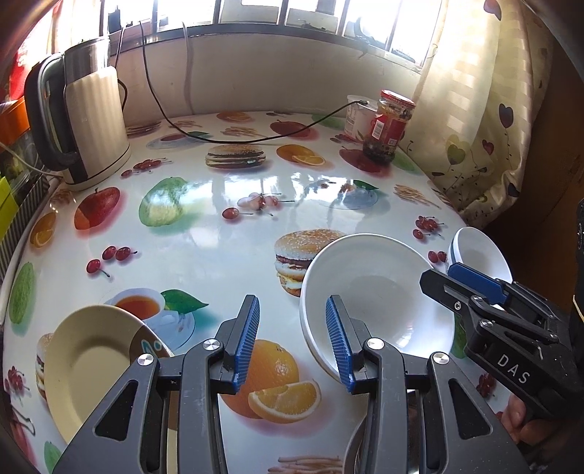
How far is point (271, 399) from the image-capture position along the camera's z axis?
0.14 metres

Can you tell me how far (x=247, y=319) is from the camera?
0.10 metres

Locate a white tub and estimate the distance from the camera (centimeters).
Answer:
[356,115], 38.3 centimeters

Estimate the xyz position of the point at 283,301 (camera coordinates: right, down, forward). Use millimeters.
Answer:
(-6, 50, 191)

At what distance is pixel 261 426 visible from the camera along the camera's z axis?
0.407 feet

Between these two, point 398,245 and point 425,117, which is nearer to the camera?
point 398,245

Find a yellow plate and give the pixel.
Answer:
[91, 364]

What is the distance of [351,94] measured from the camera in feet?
1.51

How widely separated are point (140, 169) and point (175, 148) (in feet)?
0.24

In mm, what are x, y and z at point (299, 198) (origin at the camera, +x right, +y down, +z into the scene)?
(12, -58, 278)

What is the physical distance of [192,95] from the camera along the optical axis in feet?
1.27

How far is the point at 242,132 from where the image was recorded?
37.8cm

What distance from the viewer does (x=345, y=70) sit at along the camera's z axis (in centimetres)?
40.8

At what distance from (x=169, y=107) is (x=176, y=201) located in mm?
330

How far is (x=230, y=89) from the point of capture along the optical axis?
0.41 metres

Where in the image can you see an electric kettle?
(84, 123)

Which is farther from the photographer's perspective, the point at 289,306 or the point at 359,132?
the point at 359,132

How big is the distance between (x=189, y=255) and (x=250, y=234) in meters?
0.07

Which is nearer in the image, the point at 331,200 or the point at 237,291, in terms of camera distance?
the point at 237,291

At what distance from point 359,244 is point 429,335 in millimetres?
83
